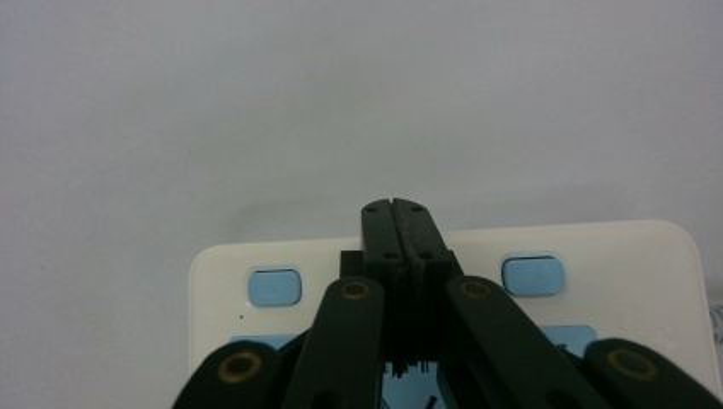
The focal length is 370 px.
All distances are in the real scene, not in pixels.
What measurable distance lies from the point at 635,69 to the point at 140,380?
25.5 cm

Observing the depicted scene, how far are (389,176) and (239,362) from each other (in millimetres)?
117

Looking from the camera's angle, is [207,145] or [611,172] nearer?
[611,172]

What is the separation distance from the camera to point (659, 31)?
161 millimetres

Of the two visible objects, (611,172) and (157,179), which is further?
(157,179)

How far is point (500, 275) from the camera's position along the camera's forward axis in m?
0.118

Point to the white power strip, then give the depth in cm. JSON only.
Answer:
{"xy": [614, 256], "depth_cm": 11.5}

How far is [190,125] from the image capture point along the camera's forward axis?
0.177 m

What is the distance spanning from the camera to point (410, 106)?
0.167 m

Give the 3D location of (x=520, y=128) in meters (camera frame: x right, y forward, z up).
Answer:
(0.069, 0.160, 0.033)

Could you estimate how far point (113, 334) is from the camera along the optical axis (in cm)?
16.5

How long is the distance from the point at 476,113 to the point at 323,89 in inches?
2.79

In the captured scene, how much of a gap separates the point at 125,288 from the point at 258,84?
0.370ft

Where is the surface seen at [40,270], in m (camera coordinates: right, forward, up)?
(-0.152, 0.174, -0.031)

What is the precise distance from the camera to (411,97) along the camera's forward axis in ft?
0.551

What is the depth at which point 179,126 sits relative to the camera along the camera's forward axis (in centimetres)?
17.8

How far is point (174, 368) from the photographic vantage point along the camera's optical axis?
16.0 centimetres
